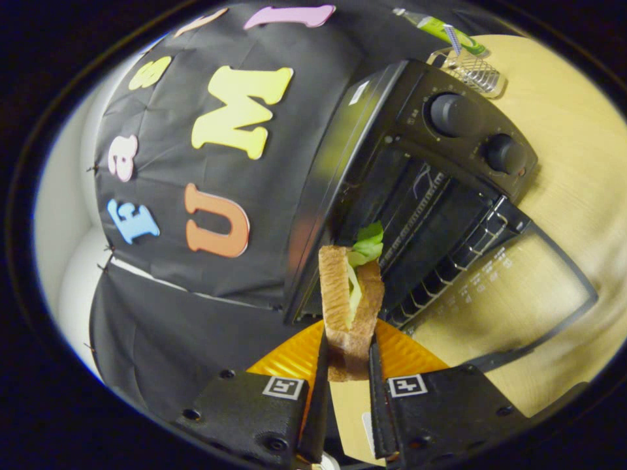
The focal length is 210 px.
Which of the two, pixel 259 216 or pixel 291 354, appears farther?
pixel 259 216

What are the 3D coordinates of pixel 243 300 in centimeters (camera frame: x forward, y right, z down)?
(98.3, -35.7, 36.5)

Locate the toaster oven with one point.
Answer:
[421, 189]

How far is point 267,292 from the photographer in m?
0.929

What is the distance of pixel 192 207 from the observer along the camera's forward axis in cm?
72.4

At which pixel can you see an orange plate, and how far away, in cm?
(405, 356), 7.9 cm

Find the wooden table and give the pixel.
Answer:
(591, 183)

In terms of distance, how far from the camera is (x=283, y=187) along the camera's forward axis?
2.113 ft

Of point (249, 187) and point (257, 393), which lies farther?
point (249, 187)

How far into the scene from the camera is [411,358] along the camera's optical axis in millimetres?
76

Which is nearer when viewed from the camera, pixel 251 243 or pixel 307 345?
pixel 307 345

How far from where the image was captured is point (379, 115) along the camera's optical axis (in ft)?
0.358

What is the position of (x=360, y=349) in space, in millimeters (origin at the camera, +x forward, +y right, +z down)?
(96, 22, 69)

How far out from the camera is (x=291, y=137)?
552mm

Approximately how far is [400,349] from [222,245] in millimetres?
827

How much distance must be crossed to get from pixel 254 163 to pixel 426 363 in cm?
67.2

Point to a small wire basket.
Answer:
(477,72)

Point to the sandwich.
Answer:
(351, 307)

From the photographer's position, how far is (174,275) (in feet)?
3.149

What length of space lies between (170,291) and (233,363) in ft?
1.788

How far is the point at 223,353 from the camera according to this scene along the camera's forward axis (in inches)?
31.60

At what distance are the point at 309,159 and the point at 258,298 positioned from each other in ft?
2.446
